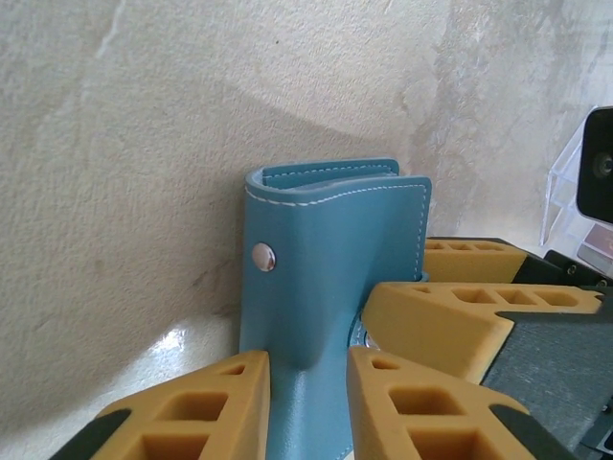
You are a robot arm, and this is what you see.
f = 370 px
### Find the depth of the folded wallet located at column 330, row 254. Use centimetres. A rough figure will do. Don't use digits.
nine centimetres

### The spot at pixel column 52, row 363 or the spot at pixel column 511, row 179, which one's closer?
the spot at pixel column 52, row 363

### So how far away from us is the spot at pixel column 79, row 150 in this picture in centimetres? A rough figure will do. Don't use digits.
seven centimetres

